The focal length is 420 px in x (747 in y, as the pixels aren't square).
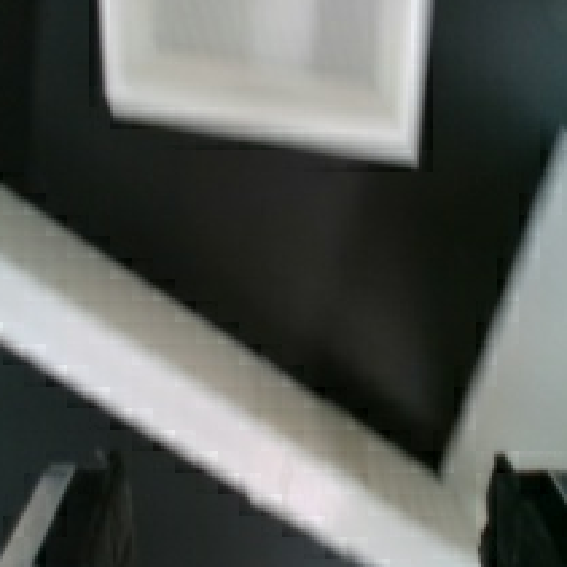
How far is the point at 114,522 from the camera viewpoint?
0.260 ft

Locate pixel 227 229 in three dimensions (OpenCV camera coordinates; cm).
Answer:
(-2.7, -1.5, 20.6)

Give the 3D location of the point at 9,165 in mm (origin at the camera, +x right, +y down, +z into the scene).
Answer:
(-127, -31, 197)

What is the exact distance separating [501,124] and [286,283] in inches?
4.31

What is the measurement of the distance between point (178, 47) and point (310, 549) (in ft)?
0.559

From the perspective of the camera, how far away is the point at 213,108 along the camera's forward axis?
19.2cm

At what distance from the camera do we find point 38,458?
0.757ft

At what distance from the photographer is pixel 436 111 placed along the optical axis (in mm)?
195

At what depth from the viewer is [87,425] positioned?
0.227 meters

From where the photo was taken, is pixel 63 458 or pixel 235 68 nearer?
pixel 235 68

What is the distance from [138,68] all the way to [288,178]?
0.238 ft

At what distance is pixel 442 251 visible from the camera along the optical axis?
210mm

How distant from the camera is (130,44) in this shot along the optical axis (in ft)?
0.611

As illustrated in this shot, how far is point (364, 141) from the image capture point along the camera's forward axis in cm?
19.5

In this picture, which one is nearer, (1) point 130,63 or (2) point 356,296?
(1) point 130,63

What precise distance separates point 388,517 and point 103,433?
149mm

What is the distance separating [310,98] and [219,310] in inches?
2.94

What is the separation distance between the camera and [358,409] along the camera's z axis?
0.752ft

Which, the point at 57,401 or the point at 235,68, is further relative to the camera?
the point at 57,401

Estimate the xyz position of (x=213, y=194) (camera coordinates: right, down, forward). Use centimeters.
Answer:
(-3.3, -2.4, 20.2)

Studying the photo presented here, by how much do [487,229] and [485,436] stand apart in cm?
6.5
